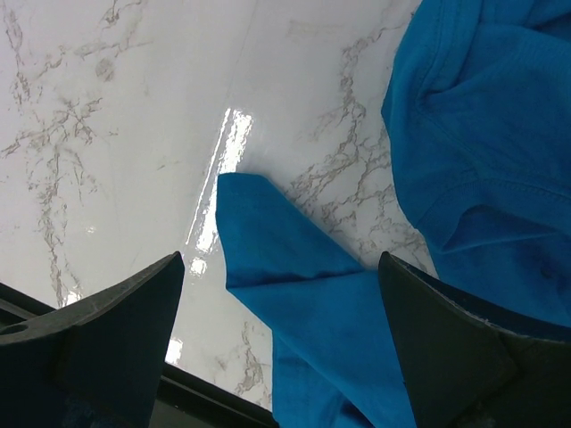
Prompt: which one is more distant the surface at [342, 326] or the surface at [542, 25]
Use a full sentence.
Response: In this photo, of the surface at [342, 326] and the surface at [542, 25], the more distant one is the surface at [342, 326].

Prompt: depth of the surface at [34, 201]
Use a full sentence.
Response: Relative to the camera, the surface at [34, 201] sits at a depth of 9.2 in.

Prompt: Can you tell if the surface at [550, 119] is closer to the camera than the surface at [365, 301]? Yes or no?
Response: yes

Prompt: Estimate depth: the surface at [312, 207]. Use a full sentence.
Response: The distance from the camera to the surface at [312, 207] is 7.9 in.

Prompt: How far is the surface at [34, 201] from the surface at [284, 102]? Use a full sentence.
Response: As the crow flies, the surface at [34, 201] to the surface at [284, 102] is 7.2 in.

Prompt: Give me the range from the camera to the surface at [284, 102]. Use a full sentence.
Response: The distance from the camera to the surface at [284, 102] is 7.7 in.

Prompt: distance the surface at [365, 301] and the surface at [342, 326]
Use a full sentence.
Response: Measured point to point, the surface at [365, 301] and the surface at [342, 326] are 0.8 in apart.

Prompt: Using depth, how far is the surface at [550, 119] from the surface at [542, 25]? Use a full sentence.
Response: The Euclidean distance from the surface at [550, 119] to the surface at [542, 25] measures 1.8 in.

